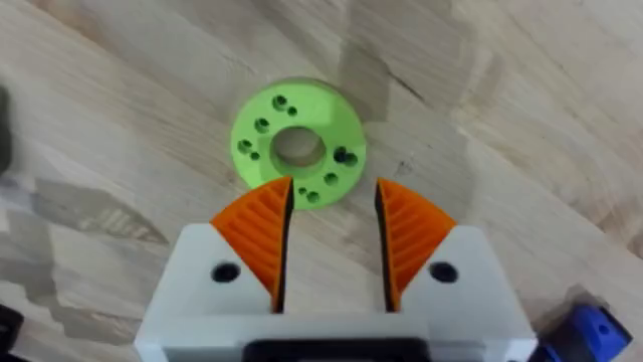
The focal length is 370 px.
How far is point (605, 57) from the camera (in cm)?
22.0
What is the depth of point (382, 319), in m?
0.104
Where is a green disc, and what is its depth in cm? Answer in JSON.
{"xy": [297, 104], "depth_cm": 22.3}
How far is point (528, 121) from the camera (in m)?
0.240
